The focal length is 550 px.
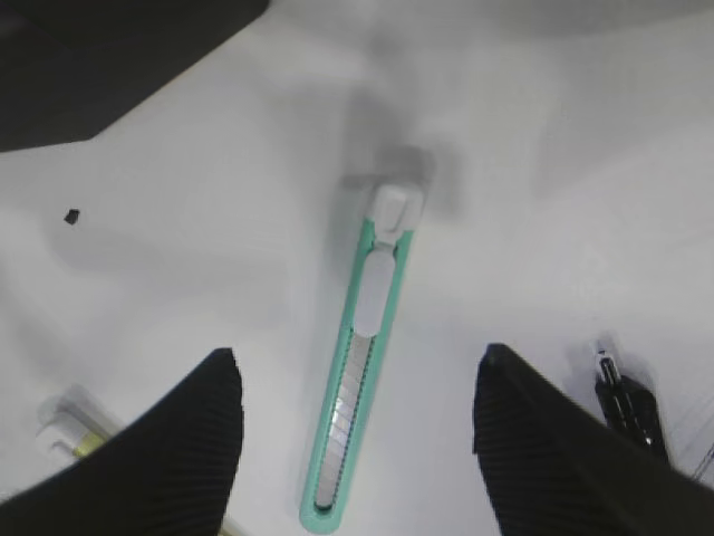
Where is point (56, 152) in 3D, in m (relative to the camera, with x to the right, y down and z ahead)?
(-0.094, -0.030, 0.171)

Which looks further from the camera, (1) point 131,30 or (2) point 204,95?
(2) point 204,95

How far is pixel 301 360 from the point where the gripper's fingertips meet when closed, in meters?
0.067

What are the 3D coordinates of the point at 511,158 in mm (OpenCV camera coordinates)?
(45, -26, 161)

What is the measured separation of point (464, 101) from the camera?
158 mm

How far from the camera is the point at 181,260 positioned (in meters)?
0.178

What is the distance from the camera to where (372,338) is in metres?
0.173

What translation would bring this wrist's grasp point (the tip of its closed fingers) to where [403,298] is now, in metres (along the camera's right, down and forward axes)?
(0.015, -0.009, 0.055)

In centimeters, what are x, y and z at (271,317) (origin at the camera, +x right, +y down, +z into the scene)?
(-2.9, 2.3, 18.1)

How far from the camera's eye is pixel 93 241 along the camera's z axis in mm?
179

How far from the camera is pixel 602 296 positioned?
6.73 inches

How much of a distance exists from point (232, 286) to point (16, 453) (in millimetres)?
110

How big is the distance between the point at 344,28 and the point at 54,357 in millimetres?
147

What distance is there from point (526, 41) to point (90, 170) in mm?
135

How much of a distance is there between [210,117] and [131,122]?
0.025 meters

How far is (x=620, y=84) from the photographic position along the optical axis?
15.3 cm

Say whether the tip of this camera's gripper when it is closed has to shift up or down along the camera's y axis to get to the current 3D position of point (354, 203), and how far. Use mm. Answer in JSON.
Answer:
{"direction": "up", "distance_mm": 39}

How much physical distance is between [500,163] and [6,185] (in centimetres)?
15.5

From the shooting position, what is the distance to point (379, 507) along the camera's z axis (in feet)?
0.653

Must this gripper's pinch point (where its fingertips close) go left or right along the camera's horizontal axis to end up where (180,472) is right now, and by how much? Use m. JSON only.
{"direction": "left", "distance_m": 0.026}

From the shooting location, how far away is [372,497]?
19.8 centimetres

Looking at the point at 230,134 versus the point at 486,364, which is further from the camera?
the point at 230,134

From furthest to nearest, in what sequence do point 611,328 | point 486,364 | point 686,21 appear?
1. point 611,328
2. point 686,21
3. point 486,364

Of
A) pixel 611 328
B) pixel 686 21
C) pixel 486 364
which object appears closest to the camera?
pixel 486 364

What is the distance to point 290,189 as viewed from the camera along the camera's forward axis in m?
0.169

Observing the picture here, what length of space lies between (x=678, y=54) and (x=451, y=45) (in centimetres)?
6.1
